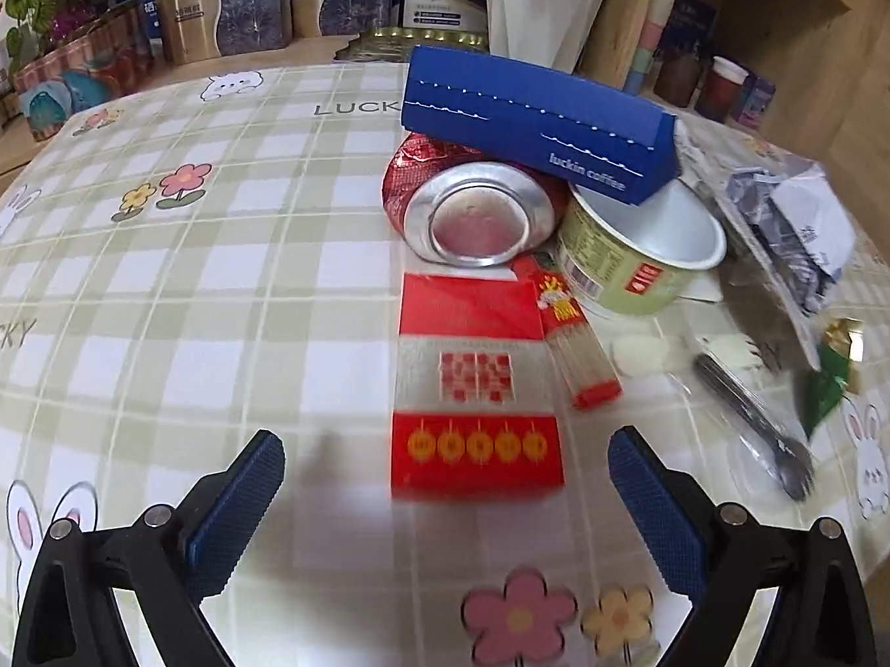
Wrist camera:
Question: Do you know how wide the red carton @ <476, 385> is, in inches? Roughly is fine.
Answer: 2 inches.

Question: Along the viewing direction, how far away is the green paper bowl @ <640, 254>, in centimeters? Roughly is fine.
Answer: 15 centimeters.

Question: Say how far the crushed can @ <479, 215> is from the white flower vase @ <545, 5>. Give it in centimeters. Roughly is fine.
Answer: 41 centimeters.

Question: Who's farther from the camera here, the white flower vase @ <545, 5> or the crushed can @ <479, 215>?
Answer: The white flower vase.

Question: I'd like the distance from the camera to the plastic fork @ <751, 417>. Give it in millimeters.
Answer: 151 millimeters.

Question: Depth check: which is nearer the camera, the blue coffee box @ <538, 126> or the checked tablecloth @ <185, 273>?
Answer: The blue coffee box.

